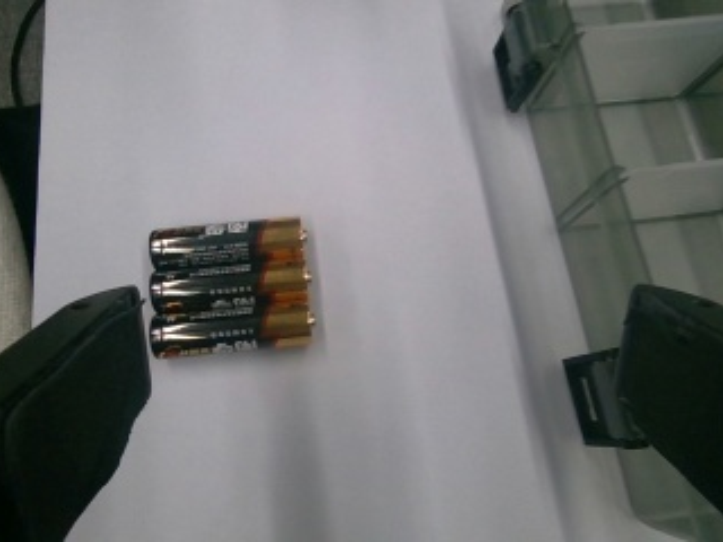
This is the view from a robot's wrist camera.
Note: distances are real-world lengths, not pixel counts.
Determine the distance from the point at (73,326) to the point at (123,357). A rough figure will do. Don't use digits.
one centimetre

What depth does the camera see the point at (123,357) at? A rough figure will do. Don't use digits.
eight centimetres

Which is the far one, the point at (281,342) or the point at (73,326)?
the point at (281,342)

